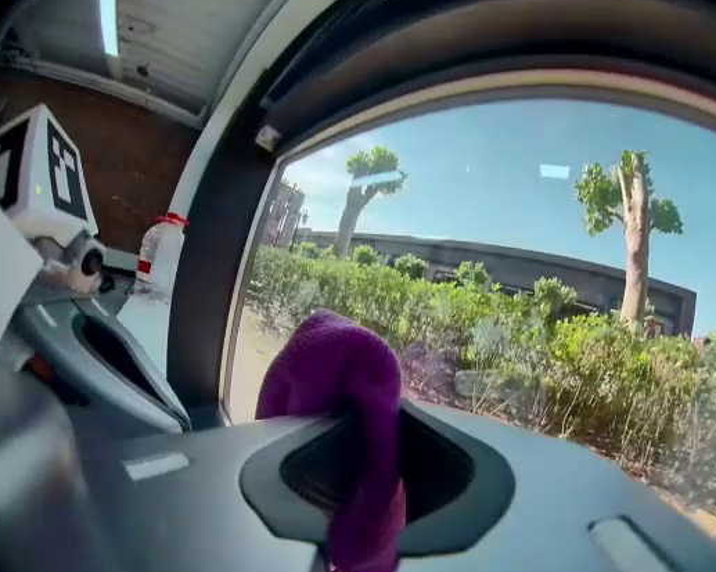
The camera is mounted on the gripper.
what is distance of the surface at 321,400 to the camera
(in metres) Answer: 0.091 m.
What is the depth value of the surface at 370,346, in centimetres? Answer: 9.3 cm.
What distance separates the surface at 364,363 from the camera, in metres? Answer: 0.091 m.
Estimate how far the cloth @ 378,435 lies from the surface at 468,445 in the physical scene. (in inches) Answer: 1.8 in.
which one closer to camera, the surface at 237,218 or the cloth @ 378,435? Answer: The cloth @ 378,435.
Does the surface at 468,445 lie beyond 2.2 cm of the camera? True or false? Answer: True.
